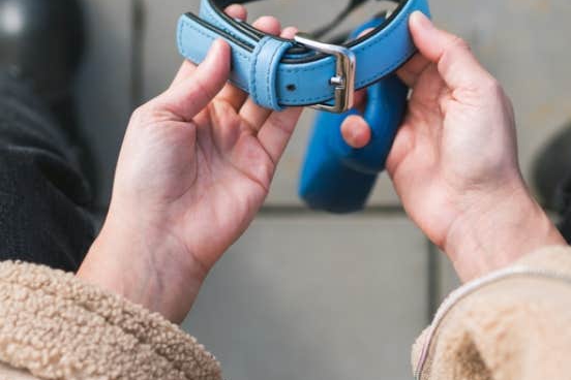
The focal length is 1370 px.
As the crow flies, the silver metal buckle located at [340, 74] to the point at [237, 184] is 78 mm.
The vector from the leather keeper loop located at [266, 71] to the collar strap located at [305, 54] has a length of 22 mm.
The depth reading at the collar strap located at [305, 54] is 688 mm.
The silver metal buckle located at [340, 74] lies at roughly 688 mm from the camera.
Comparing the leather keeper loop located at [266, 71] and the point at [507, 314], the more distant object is the leather keeper loop located at [266, 71].
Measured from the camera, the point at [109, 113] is 1017 mm away.
